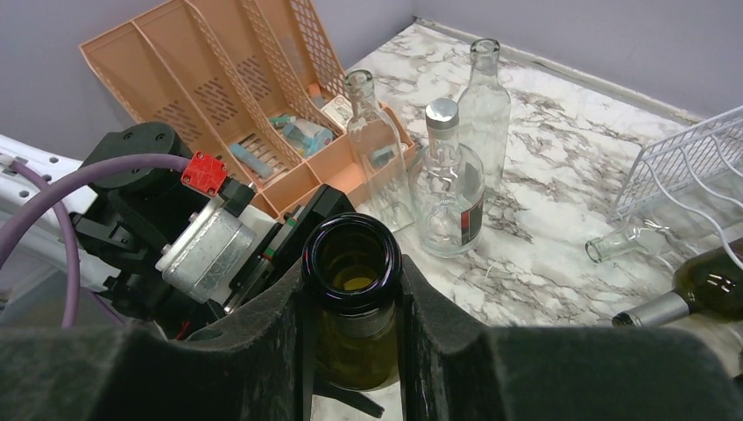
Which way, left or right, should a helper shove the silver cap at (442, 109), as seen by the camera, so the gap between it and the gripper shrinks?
Left

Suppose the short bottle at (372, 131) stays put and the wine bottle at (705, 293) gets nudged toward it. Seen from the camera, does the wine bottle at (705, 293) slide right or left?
Left

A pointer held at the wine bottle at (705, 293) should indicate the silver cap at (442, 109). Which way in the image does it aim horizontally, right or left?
Left

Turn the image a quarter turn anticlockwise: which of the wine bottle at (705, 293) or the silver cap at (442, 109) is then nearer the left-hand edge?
The silver cap

